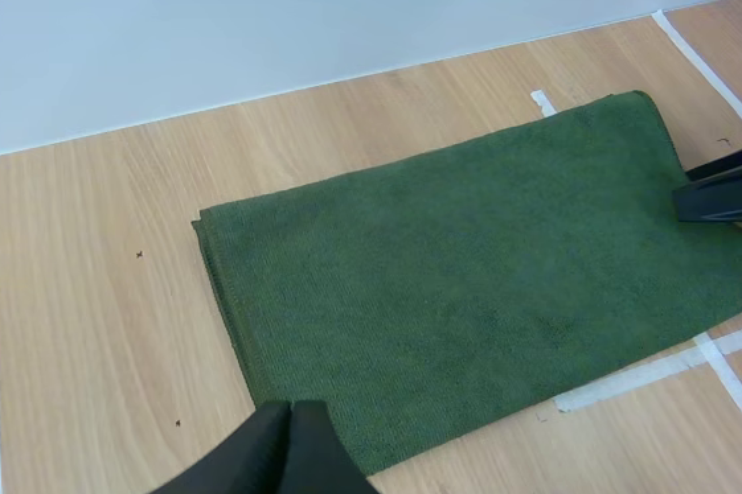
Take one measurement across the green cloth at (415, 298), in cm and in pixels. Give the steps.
Real size: about 32.4 cm
Opposite edges: (238, 358), (673, 213)
Size in pixels = sqrt((673 - 238)^2 + (358 - 213)^2) = 459 px
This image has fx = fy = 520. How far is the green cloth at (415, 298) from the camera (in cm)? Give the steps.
Depth = focal length * real size / size in pixels = 520 * 32.4 / 459 = 36.7 cm
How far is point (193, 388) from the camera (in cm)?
31.1
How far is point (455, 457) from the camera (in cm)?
30.1
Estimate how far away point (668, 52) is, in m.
0.46
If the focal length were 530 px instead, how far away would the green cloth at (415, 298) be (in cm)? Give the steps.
Depth = focal length * real size / size in pixels = 530 * 32.4 / 459 = 37.4 cm
